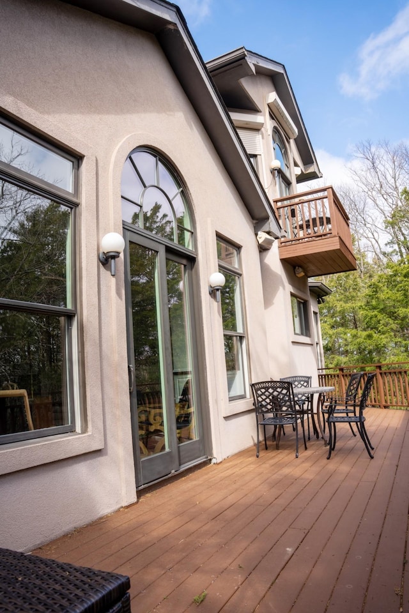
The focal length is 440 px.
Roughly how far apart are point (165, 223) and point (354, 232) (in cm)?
1954

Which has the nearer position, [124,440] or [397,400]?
[124,440]

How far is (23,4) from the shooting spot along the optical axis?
354cm

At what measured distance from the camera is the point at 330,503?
3727mm

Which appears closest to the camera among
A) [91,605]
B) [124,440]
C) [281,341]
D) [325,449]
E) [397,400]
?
[91,605]

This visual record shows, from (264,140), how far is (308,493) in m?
8.41

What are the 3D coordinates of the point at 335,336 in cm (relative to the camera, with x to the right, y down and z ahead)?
(519, 118, 1733)

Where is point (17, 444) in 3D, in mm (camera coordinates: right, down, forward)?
(-1279, 947, 2998)

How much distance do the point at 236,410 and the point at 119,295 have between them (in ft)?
9.34

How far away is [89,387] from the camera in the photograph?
3.62m

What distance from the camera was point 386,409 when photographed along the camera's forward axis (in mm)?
11039

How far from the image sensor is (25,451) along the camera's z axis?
294 centimetres

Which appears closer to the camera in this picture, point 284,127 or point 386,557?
point 386,557

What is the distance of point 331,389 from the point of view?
6.79 metres

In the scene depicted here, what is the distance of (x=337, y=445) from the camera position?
644cm

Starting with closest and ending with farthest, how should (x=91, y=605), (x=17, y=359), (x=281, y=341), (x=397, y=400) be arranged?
(x=91, y=605) < (x=17, y=359) < (x=281, y=341) < (x=397, y=400)

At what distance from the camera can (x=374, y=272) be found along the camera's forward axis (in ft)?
70.5

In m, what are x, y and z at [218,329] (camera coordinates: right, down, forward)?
(0.19, 0.31, 6.00)

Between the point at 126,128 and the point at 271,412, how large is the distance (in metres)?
4.01

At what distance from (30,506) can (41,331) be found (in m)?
1.24

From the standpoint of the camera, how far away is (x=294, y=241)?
30.1 ft

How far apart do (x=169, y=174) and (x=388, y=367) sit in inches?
349
